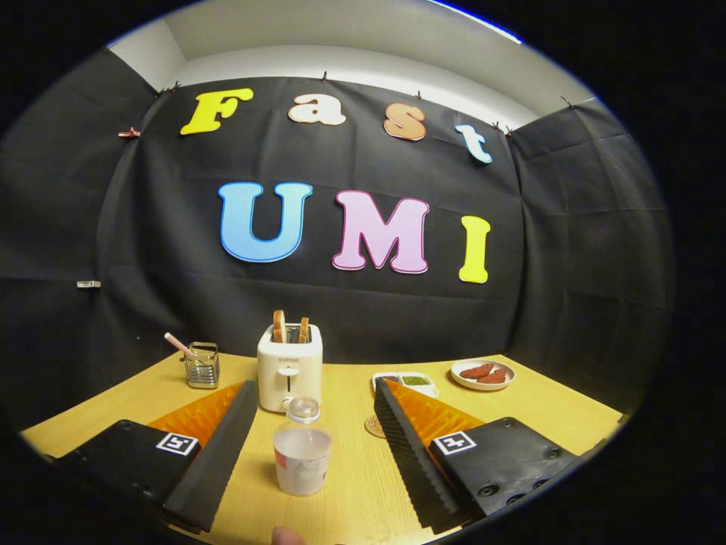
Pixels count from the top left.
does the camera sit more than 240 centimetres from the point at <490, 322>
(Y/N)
N.
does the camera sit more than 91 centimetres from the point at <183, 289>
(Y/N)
N.
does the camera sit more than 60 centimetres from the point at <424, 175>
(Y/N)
Y.
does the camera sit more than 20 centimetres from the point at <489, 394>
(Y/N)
Y.
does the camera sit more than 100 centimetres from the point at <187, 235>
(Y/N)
N.
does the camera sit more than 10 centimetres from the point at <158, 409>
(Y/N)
Y.
